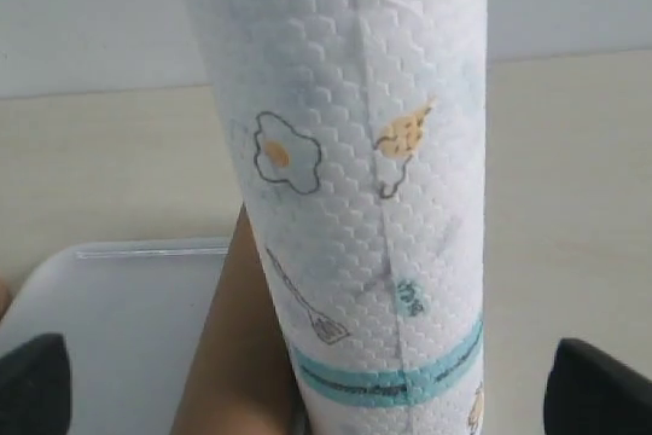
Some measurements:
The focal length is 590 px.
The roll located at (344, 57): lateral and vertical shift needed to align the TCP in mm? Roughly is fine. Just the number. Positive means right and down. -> 8, -59
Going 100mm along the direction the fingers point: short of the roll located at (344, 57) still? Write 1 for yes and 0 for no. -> 0
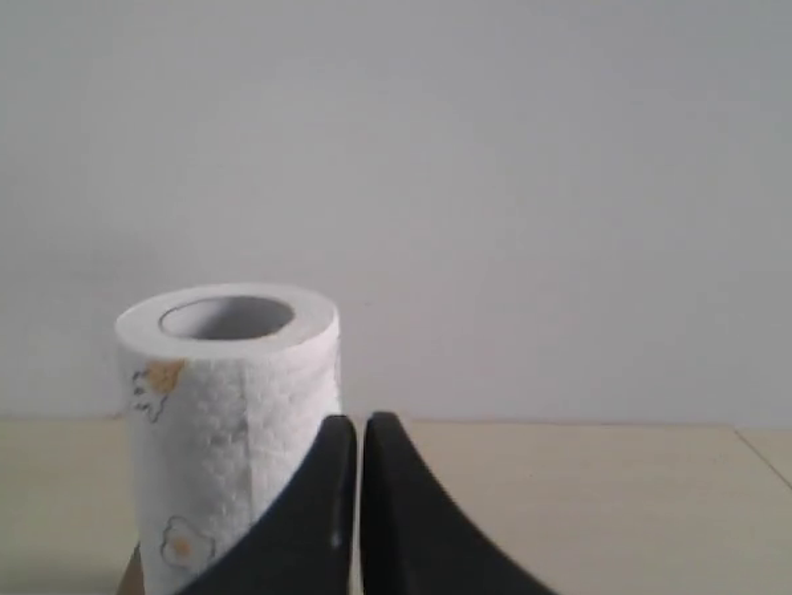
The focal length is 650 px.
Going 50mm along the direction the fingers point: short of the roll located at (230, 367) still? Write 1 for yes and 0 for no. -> 1
